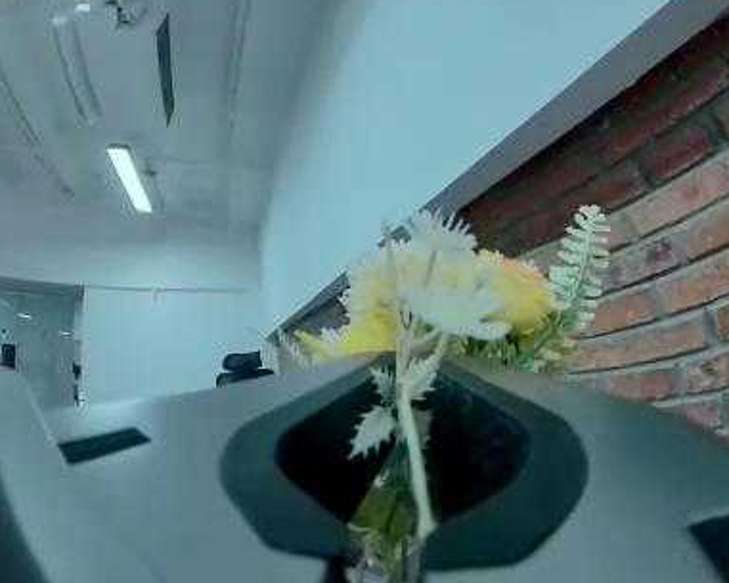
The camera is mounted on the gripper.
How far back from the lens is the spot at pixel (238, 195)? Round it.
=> ~355 cm.
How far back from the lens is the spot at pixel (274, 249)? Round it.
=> ~262 cm.
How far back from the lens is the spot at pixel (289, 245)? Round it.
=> ~190 cm.
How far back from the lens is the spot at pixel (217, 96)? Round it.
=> ~203 cm.
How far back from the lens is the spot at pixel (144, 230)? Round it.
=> ~371 cm.
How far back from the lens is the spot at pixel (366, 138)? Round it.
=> ~77 cm.
